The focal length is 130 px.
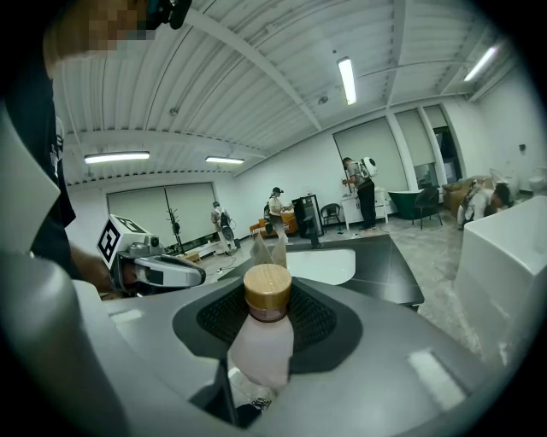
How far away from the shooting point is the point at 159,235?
306.9 centimetres

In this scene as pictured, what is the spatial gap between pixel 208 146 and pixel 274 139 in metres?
1.88

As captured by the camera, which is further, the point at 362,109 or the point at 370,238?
the point at 362,109

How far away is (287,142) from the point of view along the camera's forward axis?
11.754ft

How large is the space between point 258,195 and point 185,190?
101.69 inches

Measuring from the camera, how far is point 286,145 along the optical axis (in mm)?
3625

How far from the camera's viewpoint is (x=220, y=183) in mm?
4767

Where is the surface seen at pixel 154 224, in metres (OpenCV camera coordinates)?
(-3.464, 0.219, 2.983)

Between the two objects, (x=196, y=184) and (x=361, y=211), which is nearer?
(x=361, y=211)

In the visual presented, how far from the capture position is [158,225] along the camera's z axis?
3.07 m

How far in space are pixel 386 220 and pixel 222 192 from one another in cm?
523.1

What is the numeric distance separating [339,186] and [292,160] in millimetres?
1605

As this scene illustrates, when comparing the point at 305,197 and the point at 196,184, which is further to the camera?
the point at 196,184

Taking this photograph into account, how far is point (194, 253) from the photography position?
2.90 meters

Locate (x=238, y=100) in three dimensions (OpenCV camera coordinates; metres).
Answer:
(-0.558, -1.896, 1.646)

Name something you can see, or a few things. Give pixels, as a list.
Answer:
- pale pink bottle (259, 341)

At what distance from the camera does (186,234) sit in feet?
12.38

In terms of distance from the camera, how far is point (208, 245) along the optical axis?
3.86m
